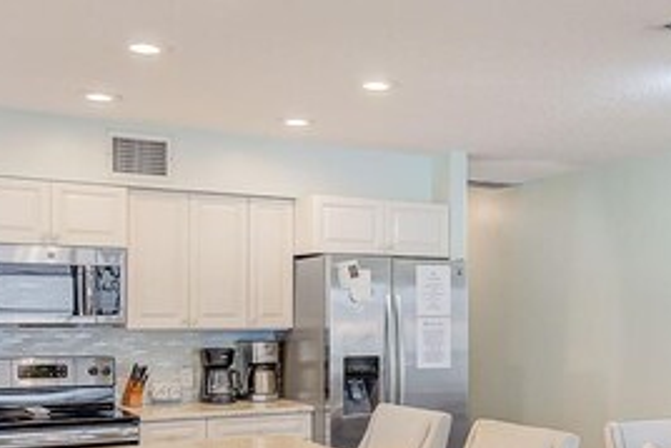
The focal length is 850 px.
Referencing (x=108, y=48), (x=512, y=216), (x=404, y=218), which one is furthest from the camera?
(x=512, y=216)

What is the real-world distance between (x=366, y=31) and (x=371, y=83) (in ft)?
2.28

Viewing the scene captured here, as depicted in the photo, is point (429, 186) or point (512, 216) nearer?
point (429, 186)

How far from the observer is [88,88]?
4095 millimetres

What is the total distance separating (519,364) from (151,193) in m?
3.19

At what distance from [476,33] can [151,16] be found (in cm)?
117

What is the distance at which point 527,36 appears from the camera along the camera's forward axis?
3235mm

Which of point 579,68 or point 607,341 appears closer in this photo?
point 579,68

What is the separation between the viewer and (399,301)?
503 cm

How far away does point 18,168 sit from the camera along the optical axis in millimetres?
4555

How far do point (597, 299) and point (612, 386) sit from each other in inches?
24.4

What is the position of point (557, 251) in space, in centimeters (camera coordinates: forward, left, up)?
(623, -164, -21)

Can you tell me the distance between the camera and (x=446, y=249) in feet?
17.7

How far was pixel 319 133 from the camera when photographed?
16.4 feet

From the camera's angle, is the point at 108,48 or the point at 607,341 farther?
the point at 607,341

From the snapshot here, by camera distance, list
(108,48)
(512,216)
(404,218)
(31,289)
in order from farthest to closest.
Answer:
(512,216) → (404,218) → (31,289) → (108,48)

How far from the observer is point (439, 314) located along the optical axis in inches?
203

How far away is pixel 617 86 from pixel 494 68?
0.64m

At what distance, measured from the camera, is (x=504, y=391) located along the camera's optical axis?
6.61 m

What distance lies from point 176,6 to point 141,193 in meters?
1.96

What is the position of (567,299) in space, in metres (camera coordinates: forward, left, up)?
(6.09, -1.69, -0.55)

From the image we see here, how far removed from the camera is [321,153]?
535cm

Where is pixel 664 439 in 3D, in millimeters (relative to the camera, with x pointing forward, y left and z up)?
(4141, -1677, -1093)
